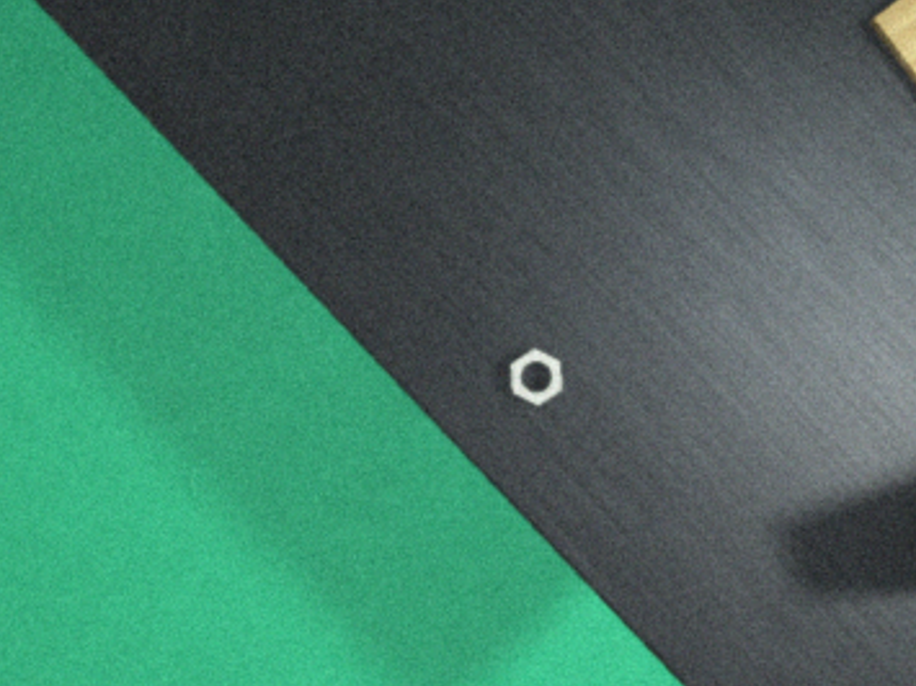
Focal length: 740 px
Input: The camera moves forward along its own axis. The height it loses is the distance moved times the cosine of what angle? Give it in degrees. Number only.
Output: 5
